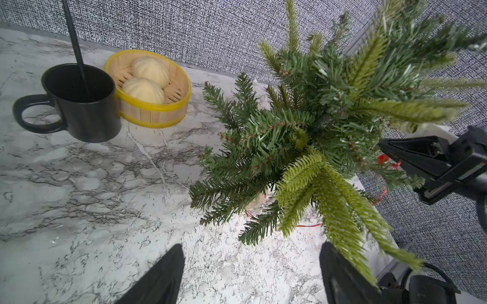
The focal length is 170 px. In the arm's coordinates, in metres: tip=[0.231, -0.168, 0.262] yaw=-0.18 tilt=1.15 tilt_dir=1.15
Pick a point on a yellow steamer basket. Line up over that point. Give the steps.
Yellow steamer basket: pixel (149, 115)
Where the gripper would land: (176, 273)
Error right in the image ≈ -0.119 m
Error up in the image ≈ 0.250 m
Image right, in the arm's axes = (cos(yaw), sin(yaw)) = (cos(-0.18), sin(-0.18)) = (0.984, -0.179)
Image up, in the arm's axes = (-sin(yaw), cos(yaw)) = (0.179, 0.984)
Move = error right · image right + error up · image up = -0.119 · (0.984, -0.179) + 0.250 · (0.179, 0.984) = (-0.072, 0.267) m
New position = tip + move = (0.231, -0.168) + (-0.072, 0.267) = (0.159, 0.099) m
Distance to move = √((-0.072)² + 0.267²) = 0.277 m
Lined up already (within 0.02 m)? 0.277 ≥ 0.02, so no
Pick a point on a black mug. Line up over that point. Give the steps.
Black mug: pixel (90, 114)
Where the gripper would land: (176, 273)
Error right in the image ≈ -0.182 m
Error up in the image ≈ 0.184 m
Image right, in the arm's axes = (cos(yaw), sin(yaw)) = (cos(-0.18), sin(-0.18)) = (0.984, -0.179)
Image up, in the arm's axes = (-sin(yaw), cos(yaw)) = (0.179, 0.984)
Move = error right · image right + error up · image up = -0.182 · (0.984, -0.179) + 0.184 · (0.179, 0.984) = (-0.146, 0.214) m
New position = tip + move = (0.231, -0.168) + (-0.146, 0.214) = (0.085, 0.046) m
Distance to move = √((-0.146)² + 0.214²) = 0.259 m
Lined up already (within 0.02 m)? 0.259 ≥ 0.02, so no
